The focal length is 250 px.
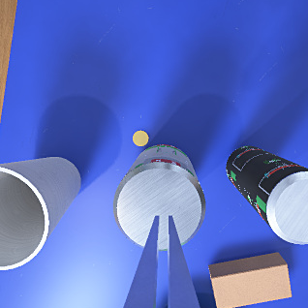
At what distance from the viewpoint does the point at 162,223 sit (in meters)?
0.197

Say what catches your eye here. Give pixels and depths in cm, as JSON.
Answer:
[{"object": "box", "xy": [250, 281], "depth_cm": 29.2}, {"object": "coin", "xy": [140, 137], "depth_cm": 29.5}, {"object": "can", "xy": [159, 197], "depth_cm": 19.3}, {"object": "cup", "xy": [7, 210], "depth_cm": 26.8}]

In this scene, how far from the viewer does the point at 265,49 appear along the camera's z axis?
0.885 ft

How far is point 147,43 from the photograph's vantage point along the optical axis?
27.7cm

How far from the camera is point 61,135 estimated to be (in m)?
0.303

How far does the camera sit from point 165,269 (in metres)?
0.325

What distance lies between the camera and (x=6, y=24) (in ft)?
2.904

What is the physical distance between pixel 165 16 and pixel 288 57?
14.8cm

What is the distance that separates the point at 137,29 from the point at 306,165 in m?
0.258

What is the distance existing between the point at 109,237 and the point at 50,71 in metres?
0.213

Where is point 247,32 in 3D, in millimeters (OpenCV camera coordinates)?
(107, -139, 268)

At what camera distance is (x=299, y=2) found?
0.259m

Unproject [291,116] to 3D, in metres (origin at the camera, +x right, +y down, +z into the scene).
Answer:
(0.164, -0.044, 0.281)

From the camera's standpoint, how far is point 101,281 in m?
0.333
